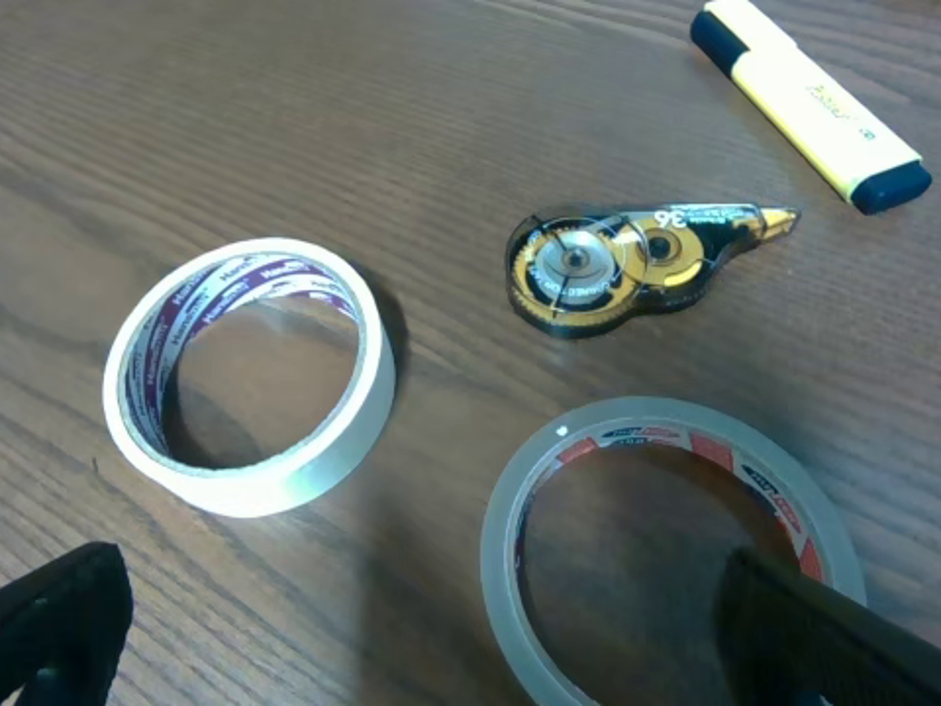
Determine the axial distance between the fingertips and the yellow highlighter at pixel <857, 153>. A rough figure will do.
16 cm
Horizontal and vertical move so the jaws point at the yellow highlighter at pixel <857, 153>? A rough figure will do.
right: 15 cm, up: 4 cm
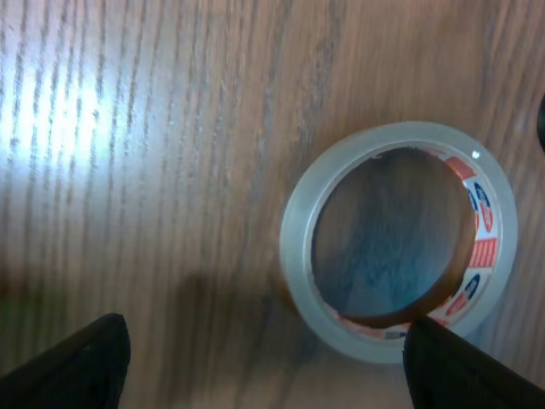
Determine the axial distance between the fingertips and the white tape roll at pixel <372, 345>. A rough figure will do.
4 cm
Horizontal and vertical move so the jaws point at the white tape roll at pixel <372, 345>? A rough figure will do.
right: 4 cm, down: 4 cm
